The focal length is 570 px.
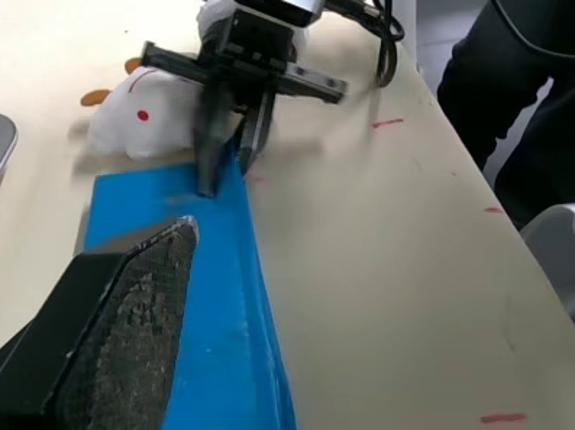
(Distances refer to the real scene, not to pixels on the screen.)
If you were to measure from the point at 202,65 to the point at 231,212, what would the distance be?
0.093 metres

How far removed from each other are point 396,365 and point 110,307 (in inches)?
7.04

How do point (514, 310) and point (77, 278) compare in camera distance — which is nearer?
point (77, 278)

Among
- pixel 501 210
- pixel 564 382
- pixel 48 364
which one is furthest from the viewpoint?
pixel 501 210

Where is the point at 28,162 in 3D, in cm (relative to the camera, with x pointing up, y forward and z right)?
(3.3, 37.1, -16.3)

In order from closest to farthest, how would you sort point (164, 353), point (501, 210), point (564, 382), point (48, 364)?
1. point (48, 364)
2. point (164, 353)
3. point (564, 382)
4. point (501, 210)

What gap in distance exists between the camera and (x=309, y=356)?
0.781ft

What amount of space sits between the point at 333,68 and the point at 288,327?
22.2cm

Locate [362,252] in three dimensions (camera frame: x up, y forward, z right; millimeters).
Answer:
(-18, 276, 37)

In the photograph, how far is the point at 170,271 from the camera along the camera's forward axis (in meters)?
0.091

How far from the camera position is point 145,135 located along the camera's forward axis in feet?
1.106

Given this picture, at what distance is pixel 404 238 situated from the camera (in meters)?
0.279

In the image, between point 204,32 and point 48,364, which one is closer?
point 48,364

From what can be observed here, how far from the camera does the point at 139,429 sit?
0.078 metres

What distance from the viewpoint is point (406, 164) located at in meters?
0.319

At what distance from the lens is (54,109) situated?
415mm

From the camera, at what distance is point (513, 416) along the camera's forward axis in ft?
0.684

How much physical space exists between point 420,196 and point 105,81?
0.871 ft

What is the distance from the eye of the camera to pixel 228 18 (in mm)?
301

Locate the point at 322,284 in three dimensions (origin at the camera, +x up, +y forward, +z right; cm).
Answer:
(-3.2, 26.5, 1.7)

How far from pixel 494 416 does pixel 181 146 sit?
0.734ft

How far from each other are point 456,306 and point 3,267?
0.227 metres
